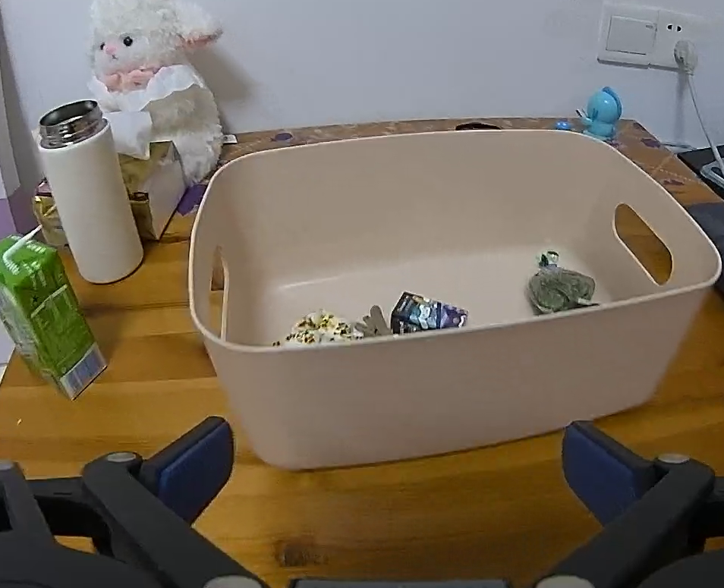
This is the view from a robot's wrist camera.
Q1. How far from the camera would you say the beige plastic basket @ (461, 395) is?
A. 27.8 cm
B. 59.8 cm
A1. A

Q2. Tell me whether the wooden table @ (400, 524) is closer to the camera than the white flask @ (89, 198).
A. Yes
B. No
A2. A

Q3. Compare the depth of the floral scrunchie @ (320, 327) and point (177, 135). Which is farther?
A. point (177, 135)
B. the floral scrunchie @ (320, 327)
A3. A

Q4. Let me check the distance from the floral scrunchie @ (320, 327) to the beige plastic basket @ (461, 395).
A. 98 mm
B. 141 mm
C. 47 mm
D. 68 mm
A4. B

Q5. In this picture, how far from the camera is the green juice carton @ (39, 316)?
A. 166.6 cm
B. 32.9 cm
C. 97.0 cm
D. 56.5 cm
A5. B

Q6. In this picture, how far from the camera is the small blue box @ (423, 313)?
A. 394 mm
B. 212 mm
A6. A

